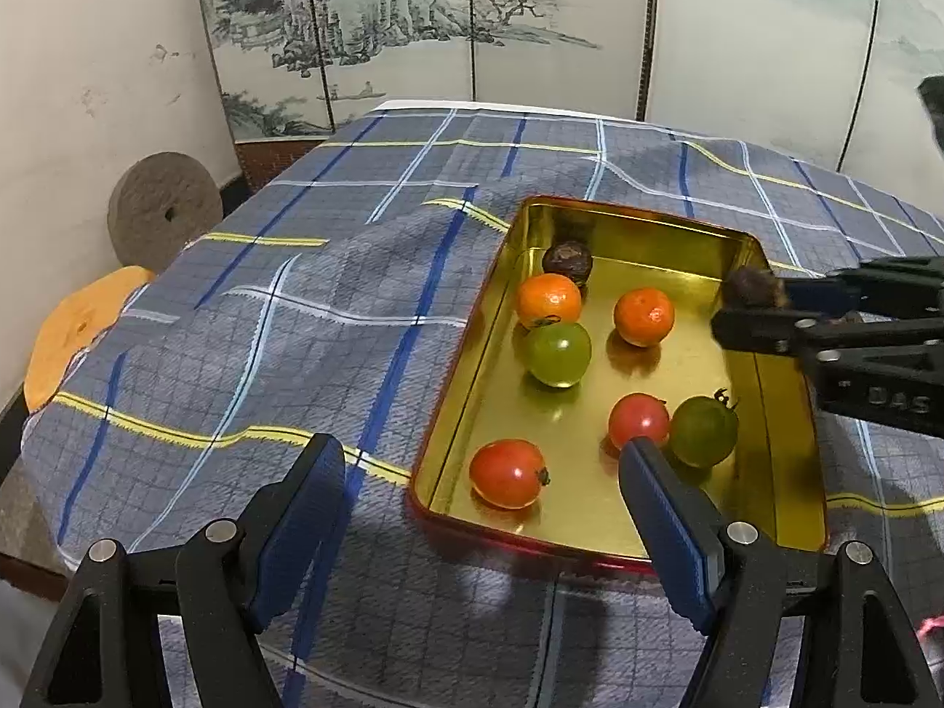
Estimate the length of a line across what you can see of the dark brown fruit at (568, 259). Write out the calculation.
Real size ≈ 3.3 cm
Opposite edges: (546, 250), (591, 269)
Apparent size = √((591 - 546)² + (269 - 250)²) = 49 px
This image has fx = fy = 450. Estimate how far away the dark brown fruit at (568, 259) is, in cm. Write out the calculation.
Distance = focal length · real size / apparent size = 450 · 3.3 / 49 = 30.3 cm
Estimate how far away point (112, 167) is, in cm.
102.6
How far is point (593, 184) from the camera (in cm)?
38.6
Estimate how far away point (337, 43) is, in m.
1.102
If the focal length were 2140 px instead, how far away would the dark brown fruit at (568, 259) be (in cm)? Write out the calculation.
Distance = focal length · real size / apparent size = 2140 · 3.3 / 49 = 144.1 cm
